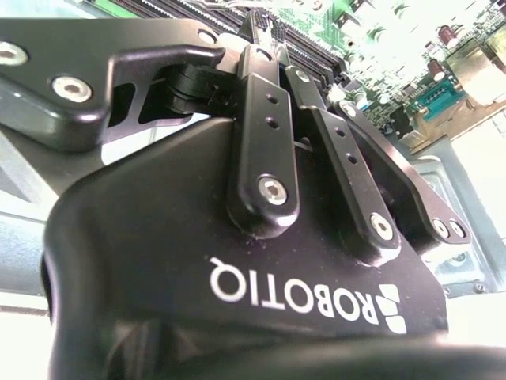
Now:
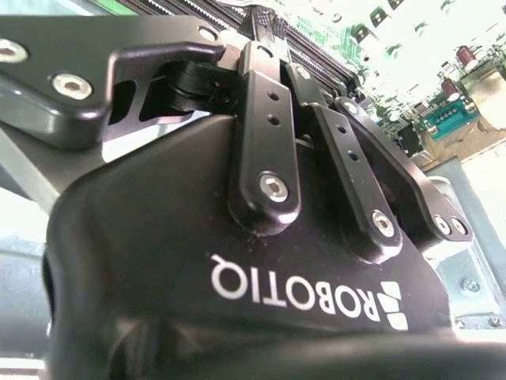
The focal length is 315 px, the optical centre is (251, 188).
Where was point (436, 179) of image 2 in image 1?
[427, 158]
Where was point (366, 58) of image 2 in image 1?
[350, 43]
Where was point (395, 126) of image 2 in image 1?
[387, 109]
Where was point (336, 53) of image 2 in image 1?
[320, 40]
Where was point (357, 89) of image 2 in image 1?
[343, 73]
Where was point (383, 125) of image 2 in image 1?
[374, 109]
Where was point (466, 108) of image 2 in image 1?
[455, 87]
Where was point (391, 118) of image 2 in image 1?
[382, 101]
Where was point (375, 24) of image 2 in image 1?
[354, 9]
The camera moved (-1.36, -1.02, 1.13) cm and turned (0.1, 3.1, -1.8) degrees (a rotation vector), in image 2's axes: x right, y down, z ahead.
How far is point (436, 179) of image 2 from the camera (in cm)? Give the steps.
In image 1: (427, 158)
Lens distortion: small
Without the rotation = (427, 158) rotated by (-0.1, -3.1, 1.8) degrees = (406, 165)
Parallax in x = 406 - 436 = -30 px
Pixels from centre = 406 - 251 = 155 px
Depth = (focal length × move right - pixels from centre × move ahead) / parallax = (315 × (-1.36) - 155 × 1.13) / (-30) = (-428.4 - 175.15) / (-30) = -603.55 / (-30) = 20.1 cm
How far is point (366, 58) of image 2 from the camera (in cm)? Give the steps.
In image 1: (350, 43)
Lens distortion: small
Without the rotation = (350, 43) rotated by (-0.1, -3.1, 1.8) degrees = (336, 49)
Parallax in x = 336 - 366 = -30 px
Pixels from centre = 336 - 251 = 85 px
Depth = (focal length × move right - pixels from centre × move ahead) / parallax = (315 × (-1.36) - 85 × 1.13) / (-30) = (-428.4 - 96.05) / (-30) = -524.45 / (-30) = 17.5 cm
